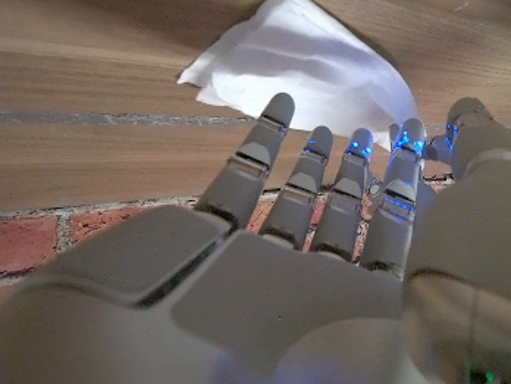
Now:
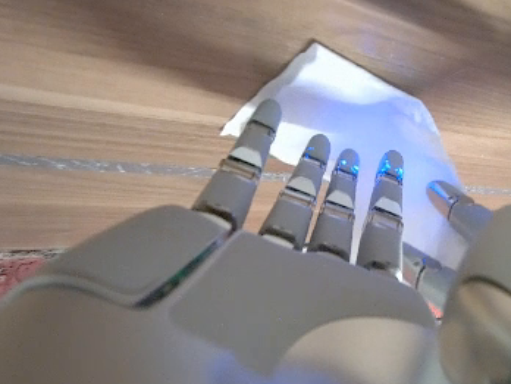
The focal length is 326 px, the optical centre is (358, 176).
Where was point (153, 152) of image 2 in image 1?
[12, 95]
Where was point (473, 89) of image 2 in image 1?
[400, 9]
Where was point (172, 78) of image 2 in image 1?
out of view
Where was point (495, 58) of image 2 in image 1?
out of view
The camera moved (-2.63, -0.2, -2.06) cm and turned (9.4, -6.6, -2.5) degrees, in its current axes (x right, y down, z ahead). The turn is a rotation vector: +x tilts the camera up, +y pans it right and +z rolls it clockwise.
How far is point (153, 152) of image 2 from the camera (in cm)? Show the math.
Match in image 1: (12, 95)
Lens distortion: small, but non-square pixels can throw off triangulation
Depth ≈ 23.1 cm
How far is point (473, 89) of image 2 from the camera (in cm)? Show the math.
Match in image 1: (400, 9)
Lens distortion: small, but non-square pixels can throw off triangulation
Depth ≈ 21.0 cm
